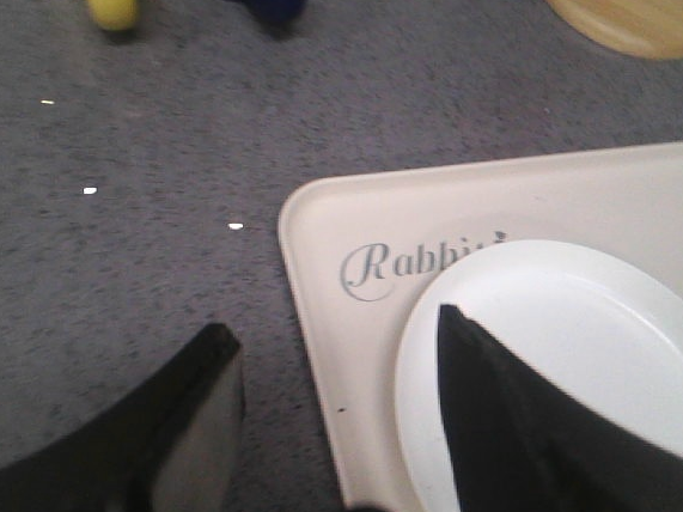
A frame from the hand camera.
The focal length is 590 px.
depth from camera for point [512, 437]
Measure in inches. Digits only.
3.4
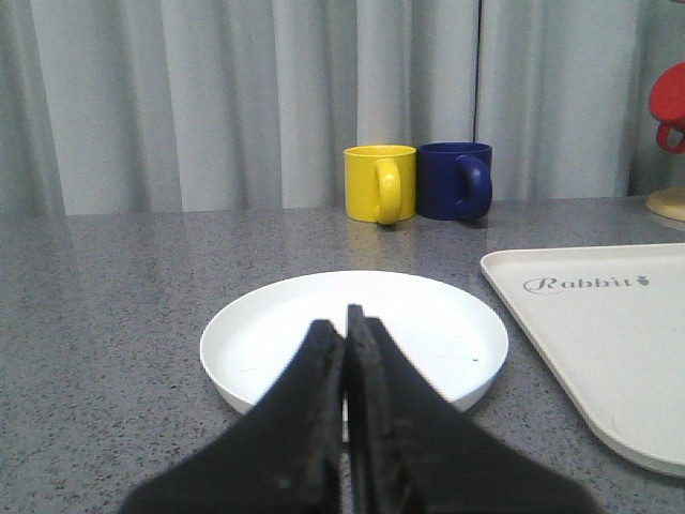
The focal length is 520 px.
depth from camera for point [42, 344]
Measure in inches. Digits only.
14.4
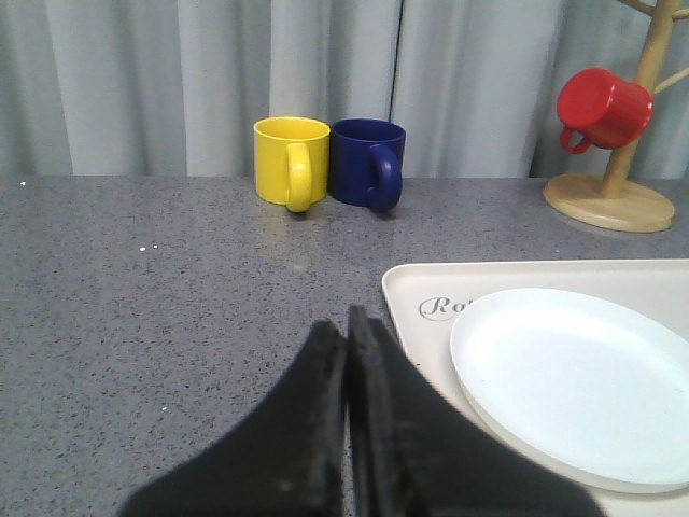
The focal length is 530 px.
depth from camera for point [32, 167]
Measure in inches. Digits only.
27.1
